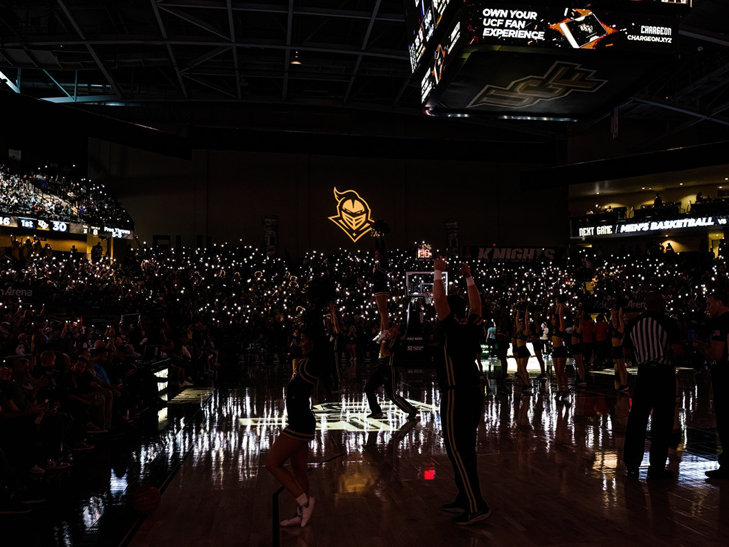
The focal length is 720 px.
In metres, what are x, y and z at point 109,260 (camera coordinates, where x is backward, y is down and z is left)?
(-29.67, -0.52, 10.06)

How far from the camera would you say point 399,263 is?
1205 inches

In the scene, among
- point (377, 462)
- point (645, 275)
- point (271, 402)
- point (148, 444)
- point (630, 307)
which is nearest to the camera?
point (377, 462)

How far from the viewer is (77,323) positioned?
643 inches

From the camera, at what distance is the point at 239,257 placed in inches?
1226

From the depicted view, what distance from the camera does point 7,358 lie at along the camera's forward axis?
766 cm

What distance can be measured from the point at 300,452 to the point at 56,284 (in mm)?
19983

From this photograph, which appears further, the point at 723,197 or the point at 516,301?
the point at 723,197

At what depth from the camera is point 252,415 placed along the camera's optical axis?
421 inches

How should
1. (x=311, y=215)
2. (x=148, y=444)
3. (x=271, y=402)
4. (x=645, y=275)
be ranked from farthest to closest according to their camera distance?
(x=311, y=215), (x=645, y=275), (x=271, y=402), (x=148, y=444)

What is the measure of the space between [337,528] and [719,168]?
2995 centimetres

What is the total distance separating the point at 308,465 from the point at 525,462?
6.69ft

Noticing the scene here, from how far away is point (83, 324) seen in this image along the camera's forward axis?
19.8 meters

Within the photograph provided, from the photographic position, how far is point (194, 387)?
1631 cm

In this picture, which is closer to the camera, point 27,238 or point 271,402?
point 271,402

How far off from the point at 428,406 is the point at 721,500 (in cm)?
658

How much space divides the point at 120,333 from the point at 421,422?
310 inches

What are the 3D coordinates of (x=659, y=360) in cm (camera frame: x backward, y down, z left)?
(-563, 70, -238)

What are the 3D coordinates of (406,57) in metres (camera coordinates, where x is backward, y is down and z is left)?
(-25.81, -7.75, -1.55)

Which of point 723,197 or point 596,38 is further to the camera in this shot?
point 723,197

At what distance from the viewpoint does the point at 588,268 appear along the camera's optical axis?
31137mm

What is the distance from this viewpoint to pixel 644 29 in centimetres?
841

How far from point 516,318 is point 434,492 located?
8.72 meters
